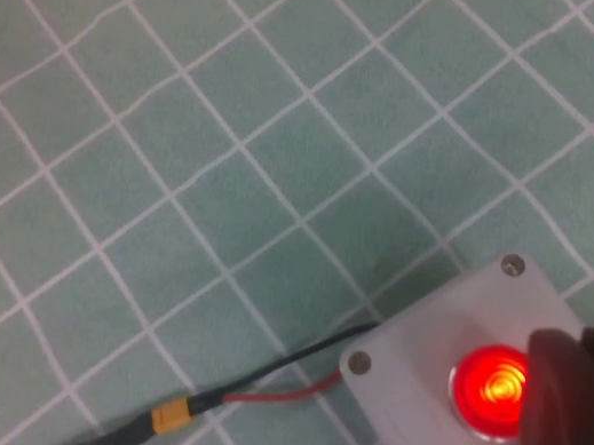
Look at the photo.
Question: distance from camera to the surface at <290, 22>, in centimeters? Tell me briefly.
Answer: The range from the camera to the surface at <290, 22> is 34.8 centimeters.

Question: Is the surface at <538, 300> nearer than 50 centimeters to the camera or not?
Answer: yes

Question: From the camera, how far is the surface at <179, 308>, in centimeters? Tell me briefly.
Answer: In camera coordinates, the surface at <179, 308> has a depth of 30.3 centimeters.

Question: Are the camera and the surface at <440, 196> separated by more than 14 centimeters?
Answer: yes

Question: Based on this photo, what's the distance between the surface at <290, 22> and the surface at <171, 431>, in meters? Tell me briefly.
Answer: The surface at <171, 431> lies at a distance from the surface at <290, 22> of about 0.202 meters.

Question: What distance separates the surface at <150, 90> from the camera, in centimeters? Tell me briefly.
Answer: The estimated depth of the surface at <150, 90> from the camera is 34.5 centimeters.

